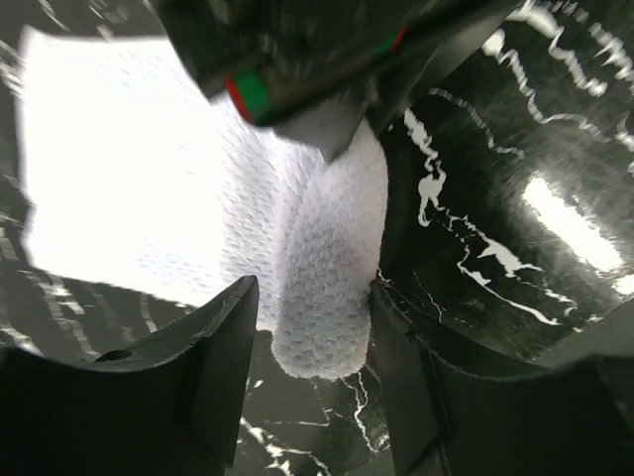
- What's the z-distance of point (381, 211) from the camera?
a: 15 cm b: 8 cm
- a
- What's the z-distance of point (155, 123) from the camera?
a: 4 cm b: 18 cm c: 9 cm d: 38 cm
- b
- quick q: point (428, 79) farther from cam than point (148, 314)?
a: Yes b: No
- b
- Can you tell how far point (516, 284) is from the camera?
a: 5 cm b: 28 cm c: 15 cm d: 8 cm
- c
- how far away is point (428, 79) from point (516, 284)
a: 9 cm b: 19 cm
- a
- So how far away from us is point (318, 96) in this picture?
a: 2 cm b: 12 cm c: 7 cm d: 4 cm
- c
- Measure the straight-line distance from point (155, 123) to point (184, 342).
a: 14 cm b: 8 cm
- a
- 4 cm — is point (184, 342) closer than that to the camera?
a: Yes b: No
- b
